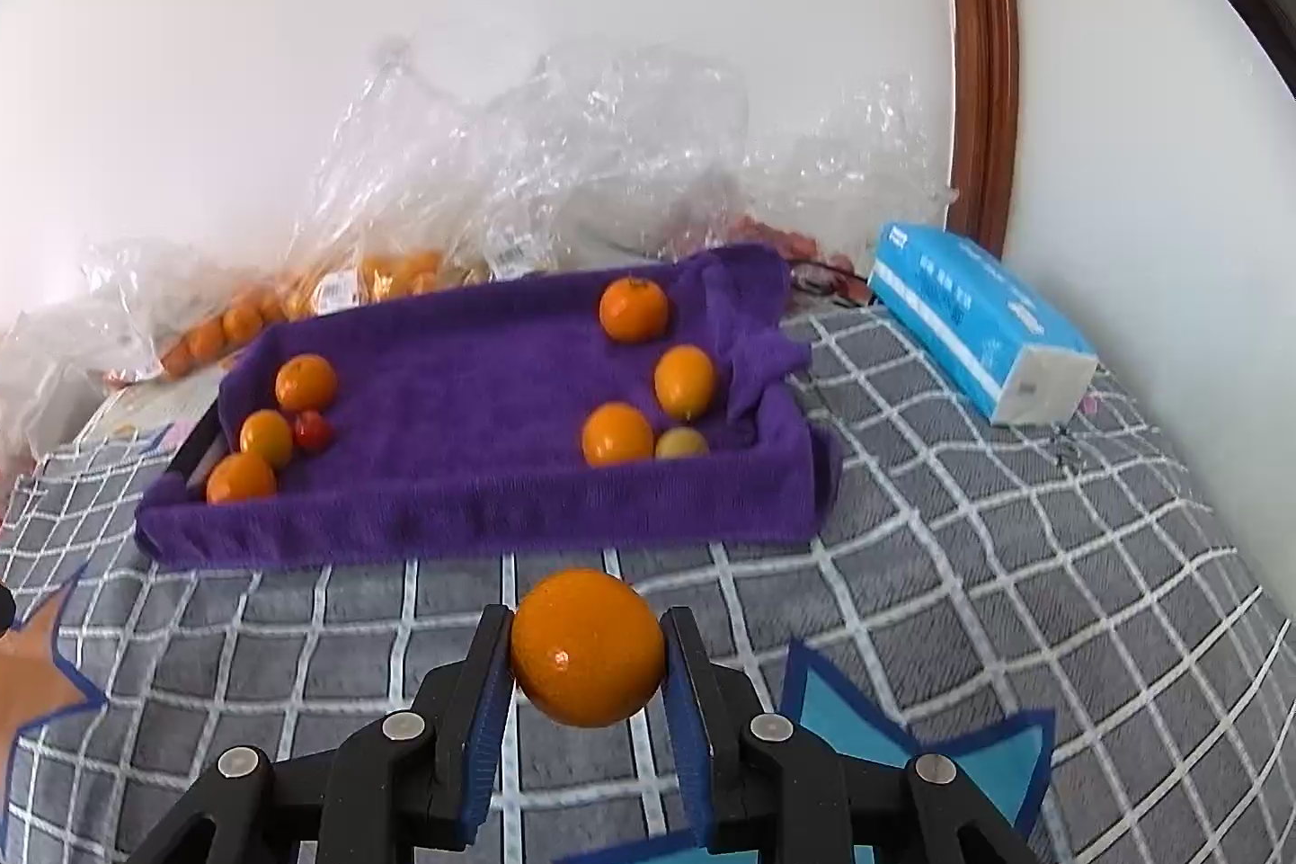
Question: Suppose the orange at column 589, row 654 is to be moved into the small red fruit at column 309, row 432's column of the photo. Is the needed shift toward the right?
Options: yes | no
Answer: no

Question: In a right-to-left scan of the image, is the small red fruit at column 309, row 432 met after or before the midpoint?
Options: before | after
Answer: after

Question: A helper must lay a rope straight from the camera to one object. Which requires the shortest rope, the orange at column 589, row 654 or the blue tissue pack?
Options: the blue tissue pack | the orange
Answer: the orange

Question: In a mirror-image copy of this photo, is the blue tissue pack to the left or right of the orange at column 589, row 654?
Options: left | right
Answer: left

Question: If the orange at column 589, row 654 and the blue tissue pack were slid sideways until both sat on one line of sight from the camera, which would block the view of the other, the blue tissue pack or the orange at column 589, row 654?
Options: the orange | the blue tissue pack
Answer: the orange

